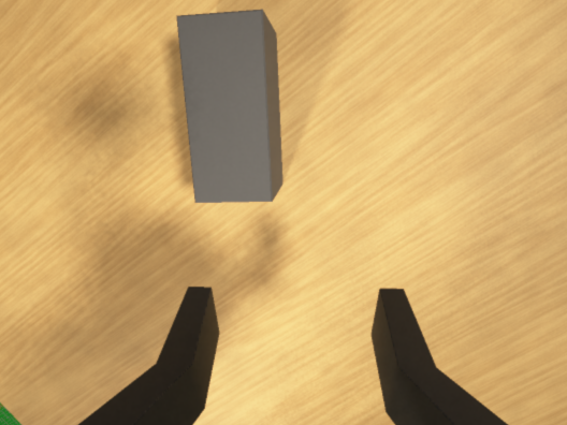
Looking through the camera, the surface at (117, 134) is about 20.3 cm away.
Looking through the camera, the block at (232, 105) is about 15.0 cm away.
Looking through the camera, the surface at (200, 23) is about 14.3 cm away.
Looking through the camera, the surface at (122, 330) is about 23.2 cm away.
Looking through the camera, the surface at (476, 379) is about 21.6 cm away.
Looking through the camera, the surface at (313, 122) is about 19.1 cm away.
